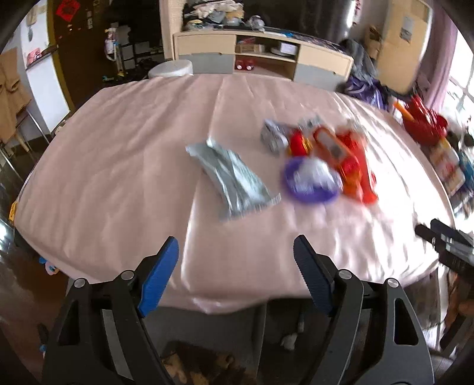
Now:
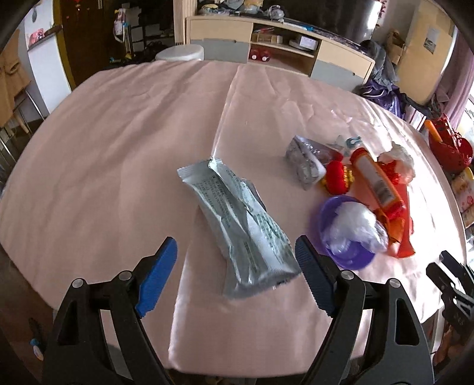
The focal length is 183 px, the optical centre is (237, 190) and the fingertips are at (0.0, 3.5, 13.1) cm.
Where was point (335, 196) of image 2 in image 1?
[297, 158]
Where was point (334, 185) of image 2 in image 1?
[296, 150]
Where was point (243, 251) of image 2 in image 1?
[233, 189]
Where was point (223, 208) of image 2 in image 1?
[218, 166]
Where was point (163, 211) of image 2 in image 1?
[177, 174]
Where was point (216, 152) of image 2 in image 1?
[211, 136]
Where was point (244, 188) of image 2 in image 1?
[230, 154]
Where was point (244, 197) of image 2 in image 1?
[231, 159]
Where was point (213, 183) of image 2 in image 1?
[210, 152]
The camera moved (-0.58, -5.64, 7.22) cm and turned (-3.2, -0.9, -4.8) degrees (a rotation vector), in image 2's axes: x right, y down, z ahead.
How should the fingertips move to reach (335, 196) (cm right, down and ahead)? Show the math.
Match in image 1: (297, 158)
Lens distortion: too large to triangulate
Depth by eye ≈ 16.3 cm
Right of the camera ≈ 9.7 cm
Down from the camera ≈ 0.6 cm
From the fingertips = (right, down, depth) - fingertips = (9.7, 0.6, 16.3) - (0.0, 3.5, 13.1) = (9.7, -2.9, 3.2) cm
Would the fingertips close on that exact spot? no
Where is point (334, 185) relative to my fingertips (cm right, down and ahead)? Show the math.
Match in image 1: (296, 150)
Lens distortion: noticeable, but triangulation still works here
With the camera's turn undone = (296, 150) rotated by (3.2, 0.9, 4.8) degrees = (304, 144)
Disparity in y = 144 - 185 = -41 px
Pixels from centre = 144 - 190 = -46 px
Depth = (focal length × move down - pixels from centre × move ahead) / disparity = (183 × (-5.64) - (-46) × 7.22) / (-41) = (-1032.12 - (-332.12)) / (-41) = -700 / (-41) = 17.1 cm
Right of the camera ≈ 10.1 cm
Down from the camera ≈ -0.5 cm
From the fingertips = (right, down, depth) - fingertips = (10.1, -0.5, 17.1) - (0.0, 3.5, 13.1) = (10.1, -4.0, 4.0) cm
Would the fingertips close on that exact spot? no
